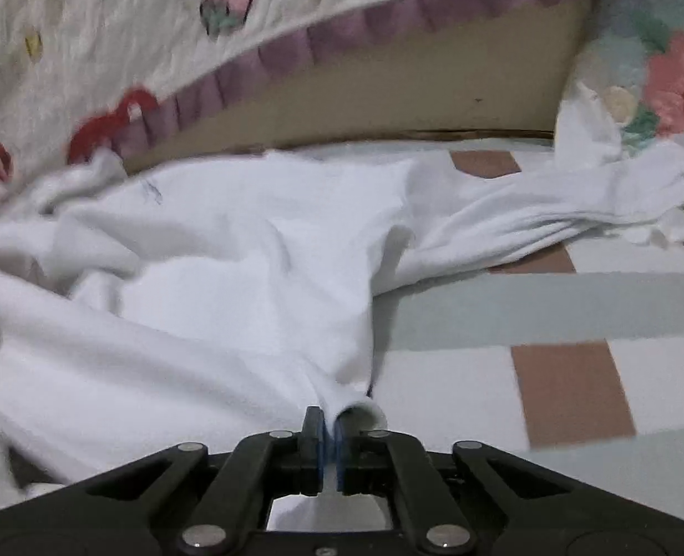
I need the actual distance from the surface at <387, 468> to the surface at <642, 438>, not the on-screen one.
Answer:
0.195 m
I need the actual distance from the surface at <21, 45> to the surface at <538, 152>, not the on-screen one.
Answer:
0.672 m
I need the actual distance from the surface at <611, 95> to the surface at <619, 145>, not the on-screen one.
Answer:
0.063 m
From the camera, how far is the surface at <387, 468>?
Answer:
0.085 m
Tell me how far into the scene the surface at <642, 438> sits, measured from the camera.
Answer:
0.176 m
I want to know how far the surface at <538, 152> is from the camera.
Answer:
0.432 m
